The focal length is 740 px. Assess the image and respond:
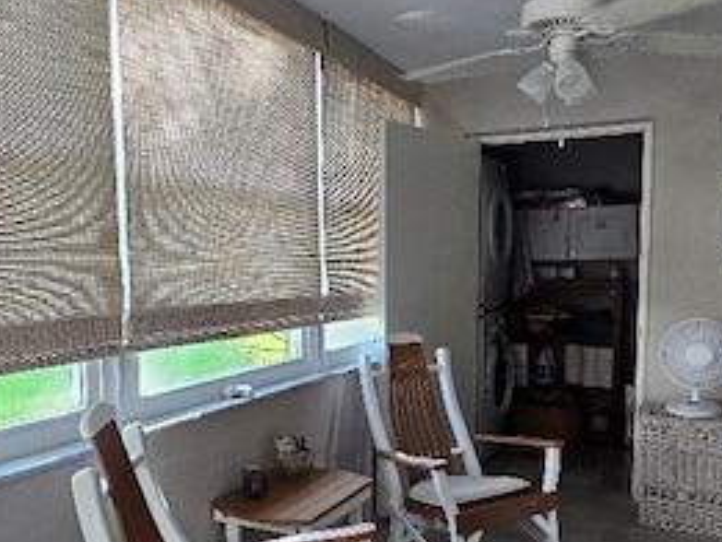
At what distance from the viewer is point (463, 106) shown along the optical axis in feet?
13.9

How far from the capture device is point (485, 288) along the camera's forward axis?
4.81 m

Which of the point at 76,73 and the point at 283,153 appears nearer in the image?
the point at 76,73

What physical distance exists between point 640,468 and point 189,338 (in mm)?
2457

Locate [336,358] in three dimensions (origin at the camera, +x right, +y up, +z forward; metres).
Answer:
(-0.12, -0.41, 3.41)

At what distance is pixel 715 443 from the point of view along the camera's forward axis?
11.4 ft

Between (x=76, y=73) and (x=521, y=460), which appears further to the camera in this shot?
(x=521, y=460)

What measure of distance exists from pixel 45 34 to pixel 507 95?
9.18ft

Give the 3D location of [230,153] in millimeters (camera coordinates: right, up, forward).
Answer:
(-462, 402, 2616)

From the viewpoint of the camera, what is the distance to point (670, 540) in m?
3.43

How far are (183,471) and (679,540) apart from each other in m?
2.40

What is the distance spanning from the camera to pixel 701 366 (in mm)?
3502

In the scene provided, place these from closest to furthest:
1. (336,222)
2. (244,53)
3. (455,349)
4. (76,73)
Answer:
1. (76,73)
2. (244,53)
3. (336,222)
4. (455,349)

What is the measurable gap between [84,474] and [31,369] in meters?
0.45

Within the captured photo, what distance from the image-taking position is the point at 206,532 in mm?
2390

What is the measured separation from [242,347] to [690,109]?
8.28 ft

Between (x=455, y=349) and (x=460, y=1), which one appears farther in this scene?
(x=455, y=349)

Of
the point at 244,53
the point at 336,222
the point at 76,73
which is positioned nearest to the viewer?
the point at 76,73

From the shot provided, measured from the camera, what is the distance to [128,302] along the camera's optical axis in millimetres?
2061

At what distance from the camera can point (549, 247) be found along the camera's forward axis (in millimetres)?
5318

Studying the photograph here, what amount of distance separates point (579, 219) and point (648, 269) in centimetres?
137

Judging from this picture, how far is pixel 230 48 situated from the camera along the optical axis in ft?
8.61

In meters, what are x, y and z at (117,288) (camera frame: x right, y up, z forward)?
(-0.68, -0.05, 2.03)
